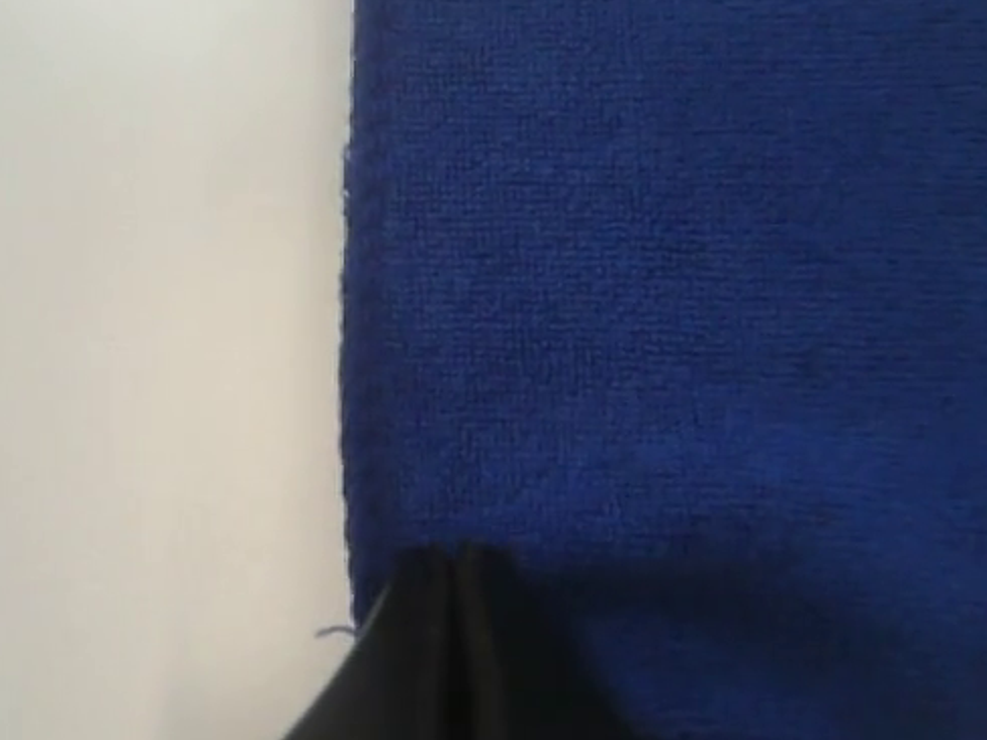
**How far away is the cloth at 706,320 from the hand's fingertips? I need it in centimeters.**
5 cm

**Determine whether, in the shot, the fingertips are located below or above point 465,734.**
above

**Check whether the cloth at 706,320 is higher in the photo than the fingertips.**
yes

